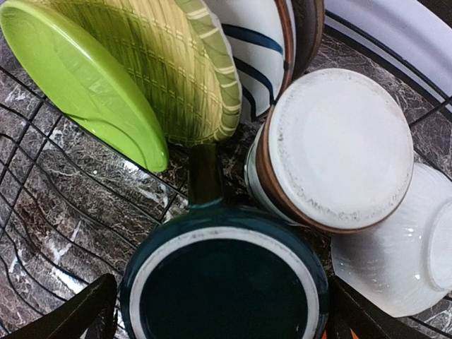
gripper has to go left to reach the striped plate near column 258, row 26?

no

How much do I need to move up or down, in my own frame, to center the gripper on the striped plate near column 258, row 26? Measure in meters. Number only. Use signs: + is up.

0.100

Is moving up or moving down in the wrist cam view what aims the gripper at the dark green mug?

up

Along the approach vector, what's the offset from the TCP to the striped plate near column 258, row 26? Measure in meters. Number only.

0.023

